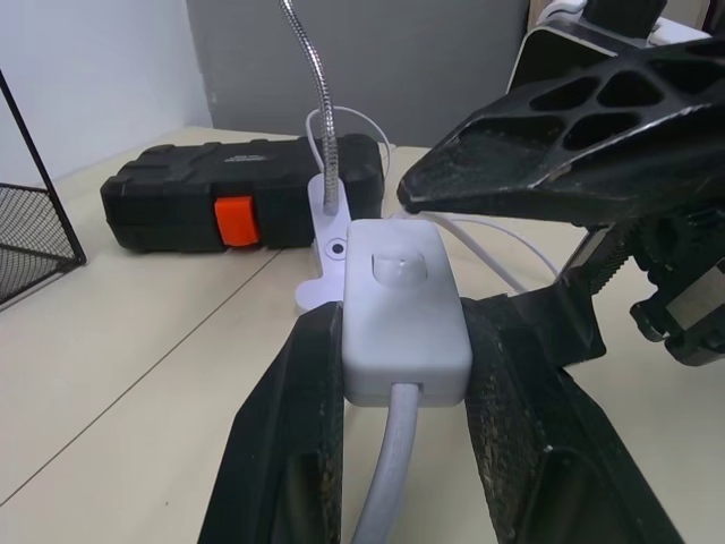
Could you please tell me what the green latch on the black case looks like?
The latch is actually orange-red, not green.
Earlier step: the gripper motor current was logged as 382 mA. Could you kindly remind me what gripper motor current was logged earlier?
It was 382 mA.
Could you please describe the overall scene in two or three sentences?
Dark gripper fingers hold a small white rectangular device with a cable coming out of it, above a pale tabletop. Behind it are a black case, a flexible metal gooseneck on a white base, and some thin white cables. A black mesh object sits at the left edge, and more dark mechanical parts are on the right.
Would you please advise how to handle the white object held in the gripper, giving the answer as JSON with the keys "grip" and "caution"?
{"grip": "hold it gently by its two sides", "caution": "avoid pulling or sharply bending the attached cable"}
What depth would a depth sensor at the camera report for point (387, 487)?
approx. 2.9in
